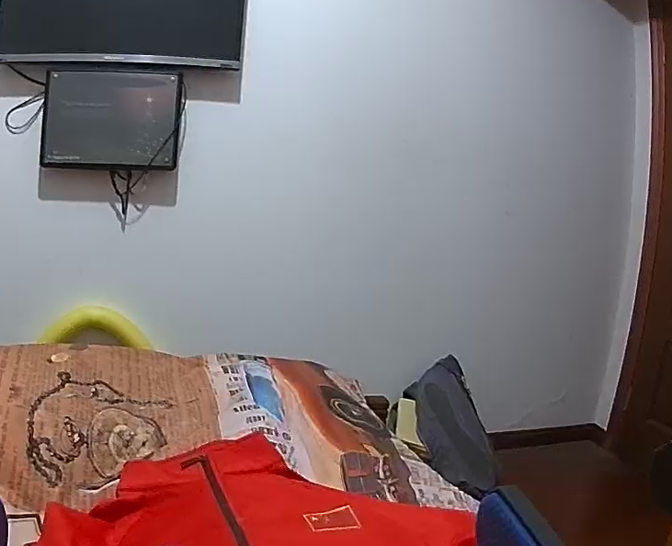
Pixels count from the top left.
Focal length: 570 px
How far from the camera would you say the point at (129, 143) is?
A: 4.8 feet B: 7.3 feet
A
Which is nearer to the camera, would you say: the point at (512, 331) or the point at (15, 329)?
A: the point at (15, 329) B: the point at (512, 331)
A
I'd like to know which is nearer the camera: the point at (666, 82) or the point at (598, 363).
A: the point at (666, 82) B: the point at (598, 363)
A
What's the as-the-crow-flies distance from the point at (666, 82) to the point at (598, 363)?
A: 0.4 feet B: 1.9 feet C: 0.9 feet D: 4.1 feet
D
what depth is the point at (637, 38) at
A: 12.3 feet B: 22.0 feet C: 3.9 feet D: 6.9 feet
D
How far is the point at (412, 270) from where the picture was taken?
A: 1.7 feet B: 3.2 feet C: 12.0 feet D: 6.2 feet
D
